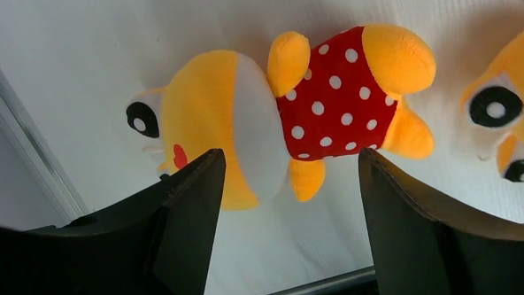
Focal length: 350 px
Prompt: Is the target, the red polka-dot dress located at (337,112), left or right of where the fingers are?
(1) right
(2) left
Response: 1

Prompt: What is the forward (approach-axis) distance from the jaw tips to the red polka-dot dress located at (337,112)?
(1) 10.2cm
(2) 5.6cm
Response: 2

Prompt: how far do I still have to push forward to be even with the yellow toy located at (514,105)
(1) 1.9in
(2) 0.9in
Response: 1

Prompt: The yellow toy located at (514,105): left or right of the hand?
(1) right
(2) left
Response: 1

